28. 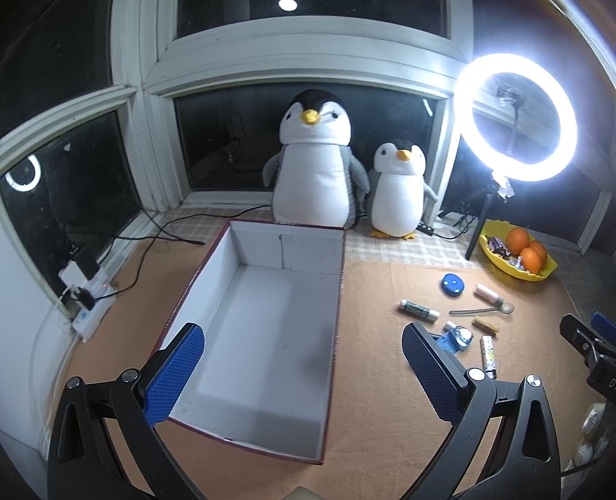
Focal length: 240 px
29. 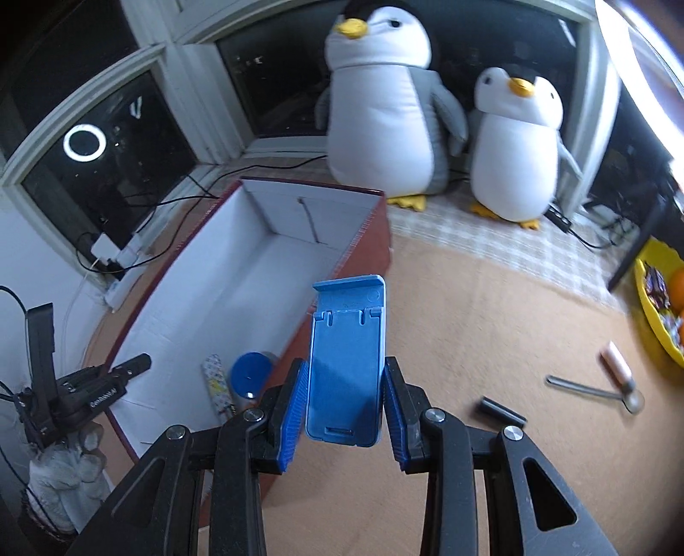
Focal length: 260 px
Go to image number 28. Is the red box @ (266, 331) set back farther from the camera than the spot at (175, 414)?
Yes
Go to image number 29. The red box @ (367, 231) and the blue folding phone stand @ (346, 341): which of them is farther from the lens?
Of the red box @ (367, 231) and the blue folding phone stand @ (346, 341), the more distant from the viewpoint is the red box.
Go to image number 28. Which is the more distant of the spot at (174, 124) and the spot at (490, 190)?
Comparing the spot at (174, 124) with the spot at (490, 190), the object at greater depth is the spot at (174, 124).
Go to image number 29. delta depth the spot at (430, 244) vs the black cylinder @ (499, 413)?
Taking the black cylinder @ (499, 413) as the reference, the spot at (430, 244) is farther away by 0.118m.
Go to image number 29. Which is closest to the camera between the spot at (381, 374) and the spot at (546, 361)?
Of the two, the spot at (381, 374) and the spot at (546, 361), the one nearest the camera is the spot at (381, 374).
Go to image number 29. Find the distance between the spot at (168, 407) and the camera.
From the look of it, the spot at (168, 407) is 0.252m from the camera.
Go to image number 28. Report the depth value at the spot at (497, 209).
From the look of it, the spot at (497, 209) is 0.512m from the camera.
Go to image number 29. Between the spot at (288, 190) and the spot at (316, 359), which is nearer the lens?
In the comparison between the spot at (316, 359) and the spot at (288, 190), the closer to the camera is the spot at (316, 359).
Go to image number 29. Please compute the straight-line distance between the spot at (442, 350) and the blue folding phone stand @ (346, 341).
distance from the spot at (442, 350) to the blue folding phone stand @ (346, 341) is roughly 0.159m
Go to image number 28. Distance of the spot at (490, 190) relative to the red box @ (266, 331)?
A string stretched from the red box @ (266, 331) to the spot at (490, 190) would measure 0.538m.
